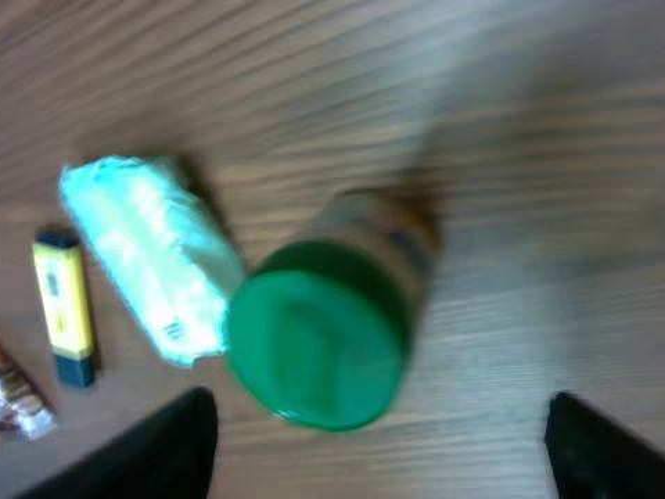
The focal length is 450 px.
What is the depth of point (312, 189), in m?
0.218
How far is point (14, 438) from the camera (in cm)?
38.7
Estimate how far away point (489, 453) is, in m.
0.258
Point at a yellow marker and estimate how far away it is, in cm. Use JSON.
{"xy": [54, 248], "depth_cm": 26.1}
